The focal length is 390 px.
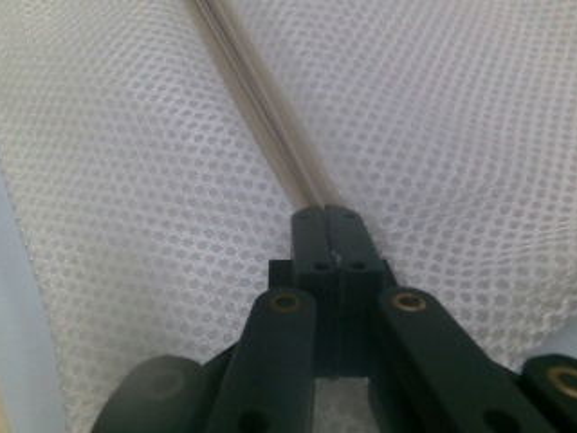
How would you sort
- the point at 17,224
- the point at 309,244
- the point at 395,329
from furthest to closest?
the point at 17,224, the point at 309,244, the point at 395,329

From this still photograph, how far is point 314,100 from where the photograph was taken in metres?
0.14

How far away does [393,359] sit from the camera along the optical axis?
6.3cm

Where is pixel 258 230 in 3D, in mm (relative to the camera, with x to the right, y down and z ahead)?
(-8, 4, 108)

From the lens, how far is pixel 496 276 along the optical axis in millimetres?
93

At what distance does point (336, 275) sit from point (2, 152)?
0.509 ft

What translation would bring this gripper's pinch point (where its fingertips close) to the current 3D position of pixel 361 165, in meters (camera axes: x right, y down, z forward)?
(0.013, -0.022, 0.004)

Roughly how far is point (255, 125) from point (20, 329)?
111 mm

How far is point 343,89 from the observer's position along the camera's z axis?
0.448 feet

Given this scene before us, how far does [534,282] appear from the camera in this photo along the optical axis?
0.298 feet

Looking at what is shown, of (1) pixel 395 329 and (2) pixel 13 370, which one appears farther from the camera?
(2) pixel 13 370

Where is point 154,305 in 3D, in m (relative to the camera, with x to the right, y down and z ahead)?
(-0.033, 0.022, 0.096)

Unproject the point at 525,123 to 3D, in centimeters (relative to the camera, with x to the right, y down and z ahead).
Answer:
(7.5, -2.9, 12.4)

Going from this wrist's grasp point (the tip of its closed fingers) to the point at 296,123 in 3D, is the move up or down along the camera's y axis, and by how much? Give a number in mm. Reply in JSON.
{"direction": "up", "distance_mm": 38}

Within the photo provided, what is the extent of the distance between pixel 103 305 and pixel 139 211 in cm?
2.8

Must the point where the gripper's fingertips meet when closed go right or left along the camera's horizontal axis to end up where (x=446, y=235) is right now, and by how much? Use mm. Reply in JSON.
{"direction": "right", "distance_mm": 32}

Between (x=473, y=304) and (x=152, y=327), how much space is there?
3.01 inches

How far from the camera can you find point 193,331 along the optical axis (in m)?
0.09

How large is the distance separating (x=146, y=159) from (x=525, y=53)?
138 millimetres

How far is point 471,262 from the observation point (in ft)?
0.31

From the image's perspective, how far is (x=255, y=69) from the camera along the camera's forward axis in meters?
0.15

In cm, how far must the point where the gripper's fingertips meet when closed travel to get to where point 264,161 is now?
3.0

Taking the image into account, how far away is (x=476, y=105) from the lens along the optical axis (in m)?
0.13

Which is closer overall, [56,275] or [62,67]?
[56,275]

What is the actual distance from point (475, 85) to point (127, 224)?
4.78 inches

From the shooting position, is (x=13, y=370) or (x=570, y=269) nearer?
(x=570, y=269)

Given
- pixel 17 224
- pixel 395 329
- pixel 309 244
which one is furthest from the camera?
pixel 17 224
